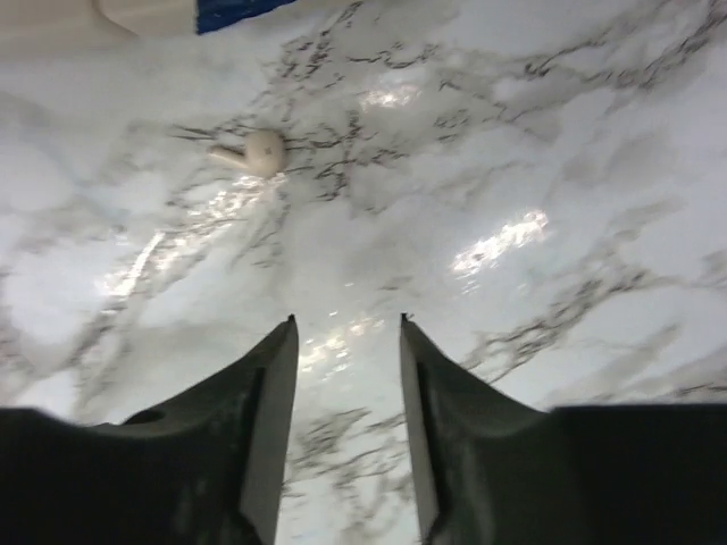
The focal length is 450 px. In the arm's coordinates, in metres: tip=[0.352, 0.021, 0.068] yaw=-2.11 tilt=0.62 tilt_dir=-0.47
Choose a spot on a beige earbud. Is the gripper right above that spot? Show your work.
Beige earbud: at (264, 158)
Going straight down, the gripper lands at: (359, 288)
Error right in the picture ≈ -0.035 m
Error up in the picture ≈ 0.057 m
Picture right, in the arm's axes = (cos(yaw), sin(yaw)) = (cos(-2.11), sin(-2.11)) = (-0.513, -0.858)
Picture up, in the arm's axes = (-sin(yaw), cos(yaw)) = (0.858, -0.513)
Move = error right · picture right + error up · picture up = -0.035 · (-0.513, -0.858) + 0.057 · (0.858, -0.513) = (0.067, 0.001) m
Target = tip + move = (0.352, 0.021) + (0.067, 0.001) = (0.419, 0.022) m
Length of the move = √(0.067² + 0.001²) = 0.067 m
Lined up (within 0.02 m)? 0.067 ≥ 0.02, so no
